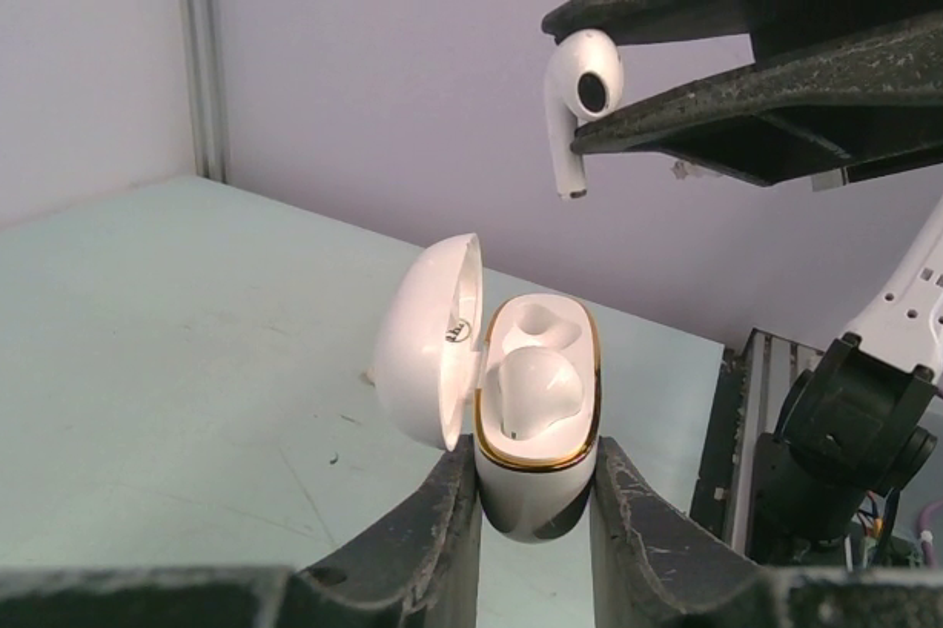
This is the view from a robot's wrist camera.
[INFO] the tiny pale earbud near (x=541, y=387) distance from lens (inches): 4
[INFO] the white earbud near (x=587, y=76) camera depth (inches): 5
